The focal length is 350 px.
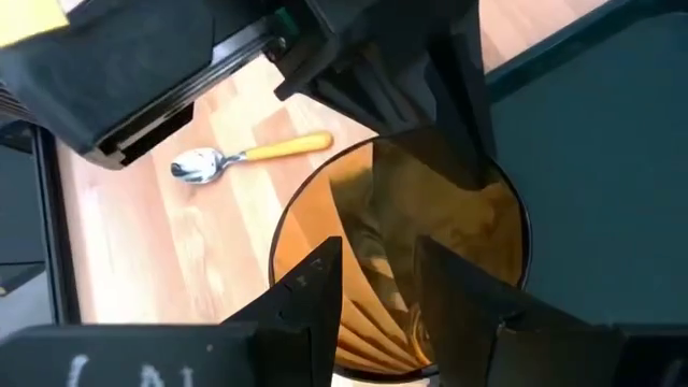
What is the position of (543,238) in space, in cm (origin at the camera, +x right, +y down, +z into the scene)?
(15.6, 3.3, 27.5)

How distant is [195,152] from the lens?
1.311ft

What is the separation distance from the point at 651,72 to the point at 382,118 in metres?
0.283

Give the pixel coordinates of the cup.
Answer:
(472, 232)

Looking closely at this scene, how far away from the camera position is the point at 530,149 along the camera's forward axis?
292 mm

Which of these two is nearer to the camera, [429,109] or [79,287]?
[429,109]

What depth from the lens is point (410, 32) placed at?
0.322 ft

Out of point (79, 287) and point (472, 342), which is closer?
point (472, 342)

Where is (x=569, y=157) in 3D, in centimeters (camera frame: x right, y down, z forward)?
(18.1, -3.2, 28.1)

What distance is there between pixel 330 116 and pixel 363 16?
284mm

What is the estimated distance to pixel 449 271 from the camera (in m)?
0.080

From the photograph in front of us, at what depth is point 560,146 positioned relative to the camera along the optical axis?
285 mm

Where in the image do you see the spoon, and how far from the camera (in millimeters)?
(249,158), 384 millimeters

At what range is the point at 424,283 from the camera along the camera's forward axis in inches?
3.74

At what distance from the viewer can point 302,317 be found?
0.198 ft

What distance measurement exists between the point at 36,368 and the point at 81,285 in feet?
1.663

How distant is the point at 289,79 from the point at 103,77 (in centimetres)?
6.0

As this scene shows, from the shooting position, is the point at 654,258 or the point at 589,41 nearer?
the point at 654,258

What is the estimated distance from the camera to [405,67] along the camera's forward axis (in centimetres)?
10.2

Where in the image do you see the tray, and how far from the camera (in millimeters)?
(602,140), 276 millimeters
